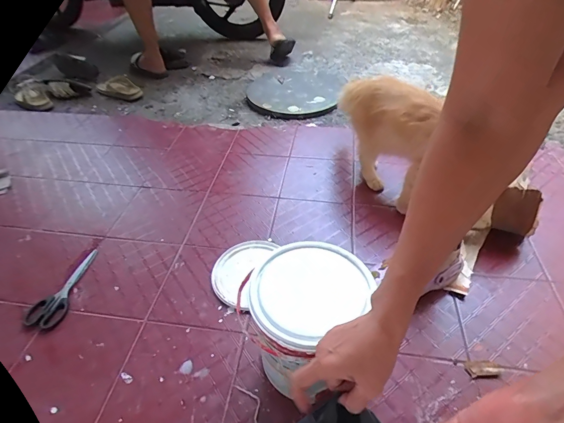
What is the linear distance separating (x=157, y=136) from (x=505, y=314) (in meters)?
1.095

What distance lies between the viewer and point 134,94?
1492 mm

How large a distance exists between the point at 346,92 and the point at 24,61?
1.595 meters

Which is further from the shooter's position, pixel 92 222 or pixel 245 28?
pixel 245 28

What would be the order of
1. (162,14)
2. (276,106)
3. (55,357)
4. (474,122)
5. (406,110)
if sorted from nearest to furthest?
(474,122)
(55,357)
(406,110)
(276,106)
(162,14)

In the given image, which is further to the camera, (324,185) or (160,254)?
(324,185)

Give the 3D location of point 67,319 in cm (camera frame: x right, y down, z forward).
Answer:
(-42.5, 21.3, 68.3)

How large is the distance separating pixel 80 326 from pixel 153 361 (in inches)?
6.85

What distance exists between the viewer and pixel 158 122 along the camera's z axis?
1314 millimetres

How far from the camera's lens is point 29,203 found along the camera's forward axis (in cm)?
92.6

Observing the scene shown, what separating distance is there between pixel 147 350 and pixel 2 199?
0.675 metres

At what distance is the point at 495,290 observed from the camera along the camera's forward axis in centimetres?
71.2

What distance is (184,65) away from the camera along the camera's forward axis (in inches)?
70.00

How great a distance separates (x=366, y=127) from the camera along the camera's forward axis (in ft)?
2.923

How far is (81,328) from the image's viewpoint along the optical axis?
66.6cm

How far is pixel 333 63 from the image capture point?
177.8 cm

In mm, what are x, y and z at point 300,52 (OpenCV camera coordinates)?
(101, -893, 1932)

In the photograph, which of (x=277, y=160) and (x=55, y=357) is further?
(x=277, y=160)

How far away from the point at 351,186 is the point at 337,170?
0.099 meters

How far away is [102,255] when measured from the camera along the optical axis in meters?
0.798

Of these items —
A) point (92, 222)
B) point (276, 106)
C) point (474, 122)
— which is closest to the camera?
point (474, 122)

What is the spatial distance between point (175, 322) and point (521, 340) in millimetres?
645

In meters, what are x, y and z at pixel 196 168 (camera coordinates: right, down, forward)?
(-0.261, -0.131, 1.055)
